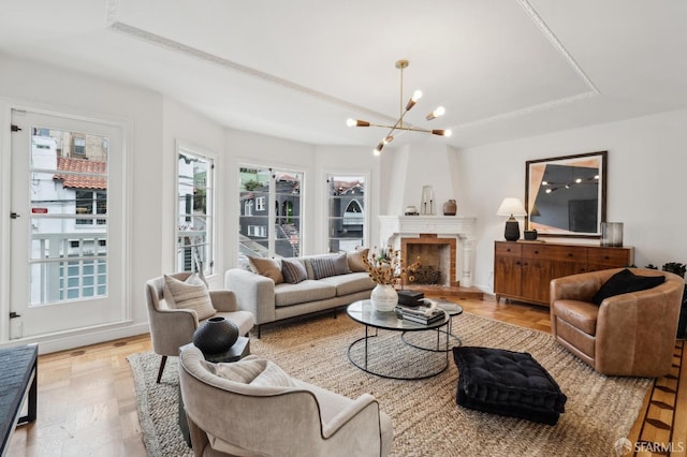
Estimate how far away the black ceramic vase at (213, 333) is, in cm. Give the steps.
Edges: (192, 336), (239, 336)
True span ≈ 24.9 cm
Span in the image = 239 - 192 = 47 px
Focal length ≈ 330 px
Depth = focal length × true span / span in the image = 330 × 24.9 / 47 = 174.8 cm
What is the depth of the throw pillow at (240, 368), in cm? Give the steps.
Edges: (214, 373), (267, 361)
True span ≈ 21.7 cm
Span in the image = √((267 - 214)² + (373 - 361)²) = 54 px
Depth = focal length × true span / span in the image = 330 × 21.7 / 54 = 132.6 cm
